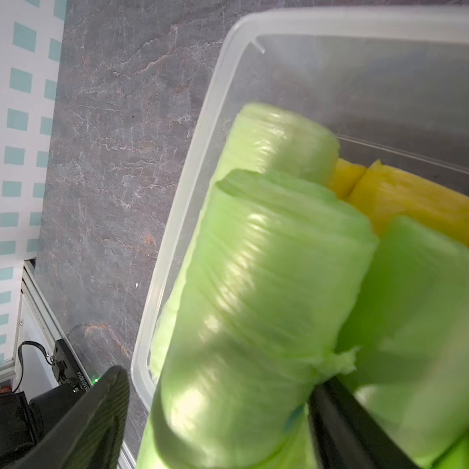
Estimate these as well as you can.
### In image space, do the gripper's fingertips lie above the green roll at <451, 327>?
No.

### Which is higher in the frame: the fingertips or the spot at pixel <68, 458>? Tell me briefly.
In the frame, the fingertips appear higher than the spot at pixel <68, 458>.

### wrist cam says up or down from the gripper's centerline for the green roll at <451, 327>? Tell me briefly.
Should be up.

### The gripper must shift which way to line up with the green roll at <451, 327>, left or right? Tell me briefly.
My answer: right.

